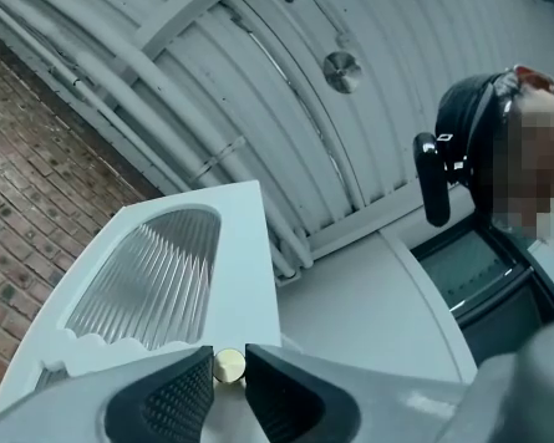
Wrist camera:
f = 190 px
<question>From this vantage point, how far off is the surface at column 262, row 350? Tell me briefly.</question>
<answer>I'd estimate 0.09 metres.</answer>
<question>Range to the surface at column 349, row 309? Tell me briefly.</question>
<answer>1.21 metres.</answer>
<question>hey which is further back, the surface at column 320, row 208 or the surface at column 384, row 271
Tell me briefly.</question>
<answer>It's the surface at column 320, row 208.</answer>
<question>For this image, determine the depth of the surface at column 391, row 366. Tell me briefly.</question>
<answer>I'd say 0.83 metres.</answer>
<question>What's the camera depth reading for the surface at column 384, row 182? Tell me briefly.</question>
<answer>I'd estimate 1.56 metres.</answer>
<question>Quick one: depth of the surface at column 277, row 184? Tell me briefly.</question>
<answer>It's 1.47 metres away.</answer>
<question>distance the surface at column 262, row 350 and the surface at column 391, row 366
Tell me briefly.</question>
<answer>Around 1.23 metres.</answer>
